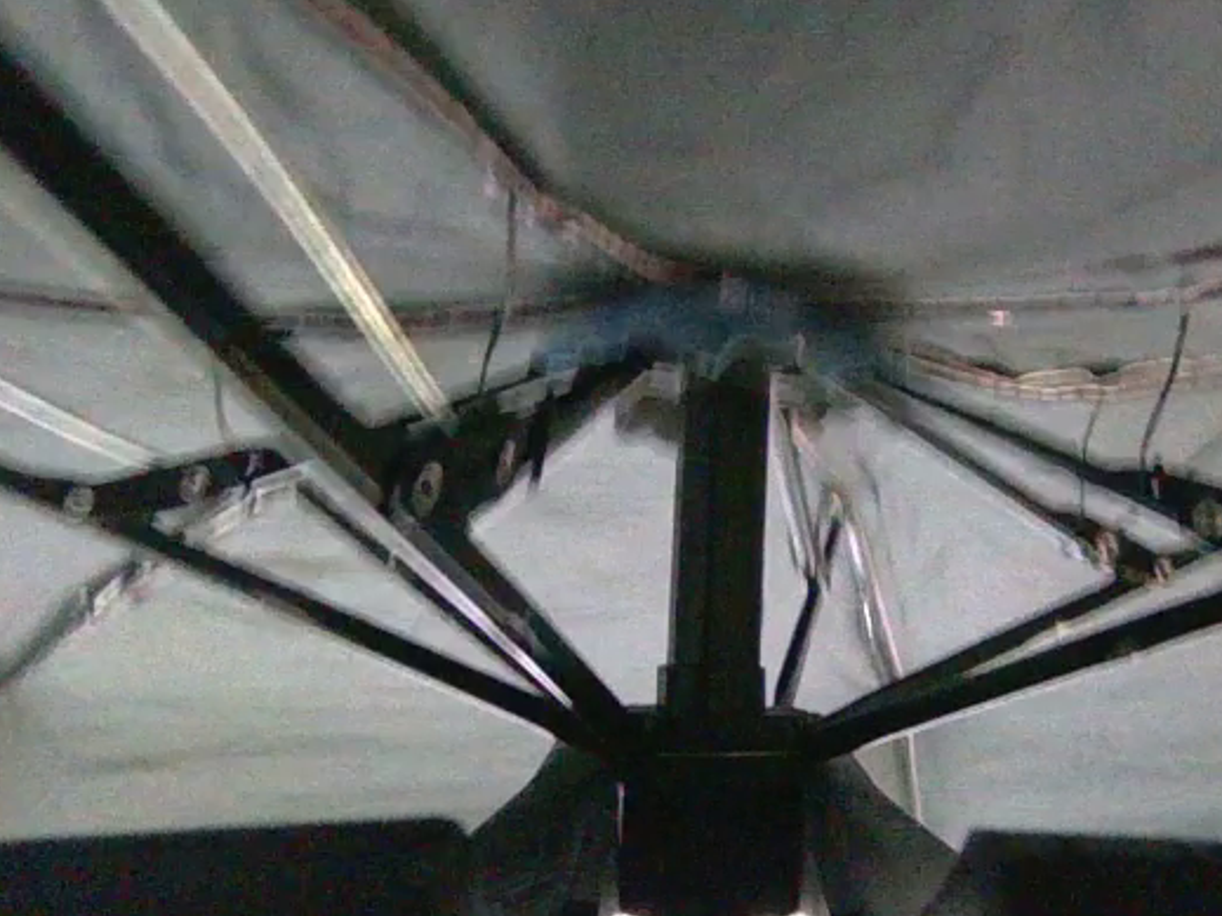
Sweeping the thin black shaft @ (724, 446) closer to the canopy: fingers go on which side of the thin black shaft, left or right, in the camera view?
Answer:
left
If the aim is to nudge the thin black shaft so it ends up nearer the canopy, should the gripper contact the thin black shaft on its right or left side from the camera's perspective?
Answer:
left
